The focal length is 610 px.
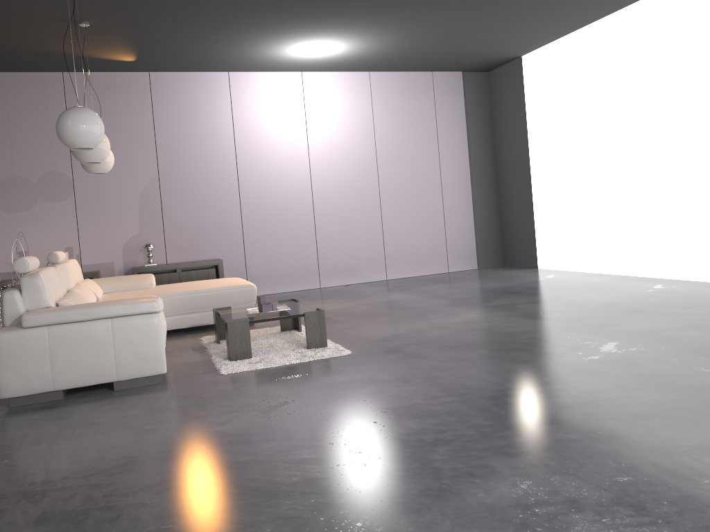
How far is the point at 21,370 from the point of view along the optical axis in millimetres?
3542

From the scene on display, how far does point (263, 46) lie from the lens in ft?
23.4

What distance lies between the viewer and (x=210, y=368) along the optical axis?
413 centimetres

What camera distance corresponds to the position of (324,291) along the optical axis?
26.7ft

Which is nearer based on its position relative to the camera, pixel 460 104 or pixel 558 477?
pixel 558 477

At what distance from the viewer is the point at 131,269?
772 centimetres

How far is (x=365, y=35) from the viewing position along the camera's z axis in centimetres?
702

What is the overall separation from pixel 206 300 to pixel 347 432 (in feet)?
10.8

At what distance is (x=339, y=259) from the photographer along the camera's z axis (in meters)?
8.62

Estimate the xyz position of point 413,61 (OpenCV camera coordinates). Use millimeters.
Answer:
(800, -2384, 8389)

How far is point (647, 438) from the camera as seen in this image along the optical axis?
91.7 inches

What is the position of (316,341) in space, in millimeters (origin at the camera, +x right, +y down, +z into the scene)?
(-278, 767, 4434)

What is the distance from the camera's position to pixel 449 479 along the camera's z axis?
6.94 ft

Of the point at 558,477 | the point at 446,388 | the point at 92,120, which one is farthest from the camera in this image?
the point at 92,120

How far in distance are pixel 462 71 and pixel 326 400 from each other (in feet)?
23.3

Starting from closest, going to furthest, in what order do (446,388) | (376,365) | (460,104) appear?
(446,388), (376,365), (460,104)

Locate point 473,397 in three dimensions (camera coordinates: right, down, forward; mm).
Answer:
(582, 795, 3005)

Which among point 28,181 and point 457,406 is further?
point 28,181

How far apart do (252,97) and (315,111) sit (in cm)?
88

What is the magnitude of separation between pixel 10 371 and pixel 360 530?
8.62ft

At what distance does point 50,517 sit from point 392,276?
699 centimetres

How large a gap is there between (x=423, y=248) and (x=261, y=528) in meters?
7.32

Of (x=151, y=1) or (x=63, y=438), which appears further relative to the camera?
(x=151, y=1)
